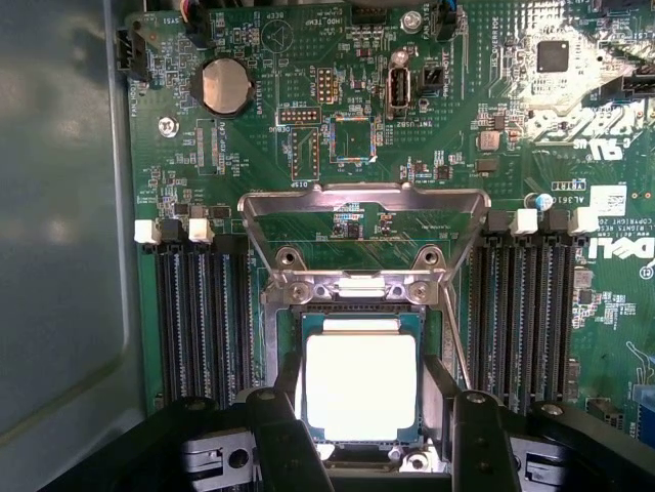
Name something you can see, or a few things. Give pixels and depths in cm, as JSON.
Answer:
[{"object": "green motherboard", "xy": [256, 153], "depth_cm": 15.7}, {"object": "cpu cover", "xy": [364, 193], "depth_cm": 14.0}]

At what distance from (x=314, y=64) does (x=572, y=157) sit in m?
0.103

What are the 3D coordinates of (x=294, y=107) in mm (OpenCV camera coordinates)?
(-13, -55, 154)

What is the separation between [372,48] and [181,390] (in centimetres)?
15.5

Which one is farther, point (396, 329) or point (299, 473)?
point (396, 329)

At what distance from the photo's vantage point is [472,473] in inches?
2.91

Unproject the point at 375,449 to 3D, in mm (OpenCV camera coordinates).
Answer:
(19, 79, 160)

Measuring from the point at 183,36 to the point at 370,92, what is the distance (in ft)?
0.247

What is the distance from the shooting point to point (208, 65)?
14.9 cm

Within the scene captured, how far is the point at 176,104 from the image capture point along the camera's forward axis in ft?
0.514

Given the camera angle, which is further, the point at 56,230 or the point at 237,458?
the point at 56,230

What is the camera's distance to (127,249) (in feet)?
0.521

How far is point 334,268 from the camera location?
0.522ft

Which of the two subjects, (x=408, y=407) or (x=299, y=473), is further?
(x=408, y=407)

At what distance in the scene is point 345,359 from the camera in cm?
15.4

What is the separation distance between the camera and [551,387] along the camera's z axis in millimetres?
156

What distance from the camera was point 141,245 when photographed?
148mm
